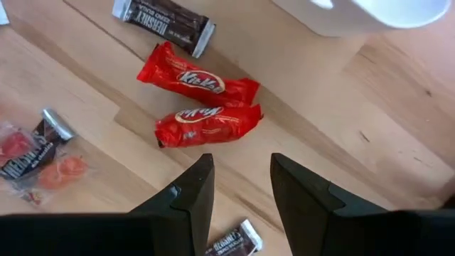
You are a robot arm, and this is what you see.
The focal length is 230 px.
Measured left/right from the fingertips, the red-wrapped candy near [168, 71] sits 5 centimetres left.
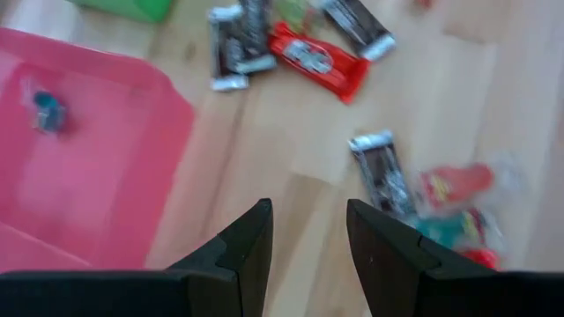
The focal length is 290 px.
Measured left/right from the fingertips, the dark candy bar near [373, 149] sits 6 centimetres right.
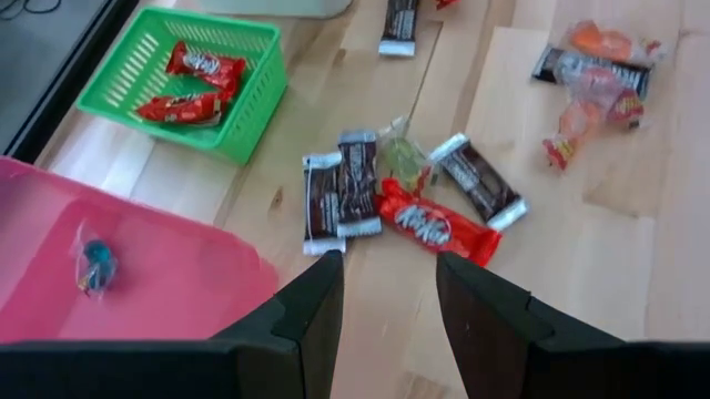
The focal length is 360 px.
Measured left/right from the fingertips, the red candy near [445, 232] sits 5 centimetres right.
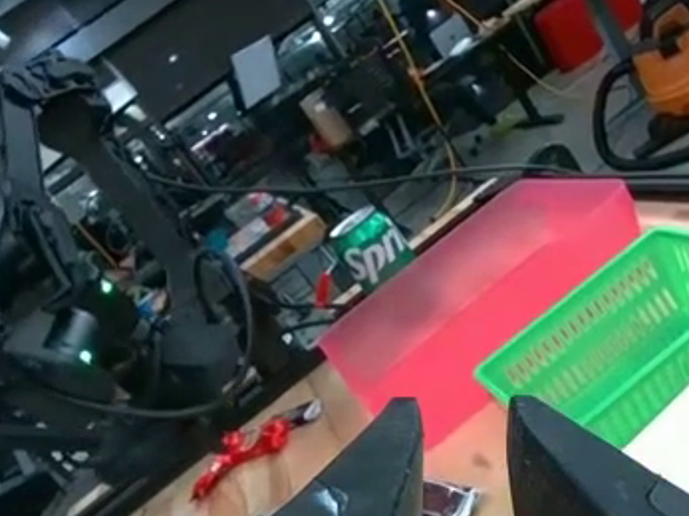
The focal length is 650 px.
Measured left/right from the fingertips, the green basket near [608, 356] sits 11 centimetres right.
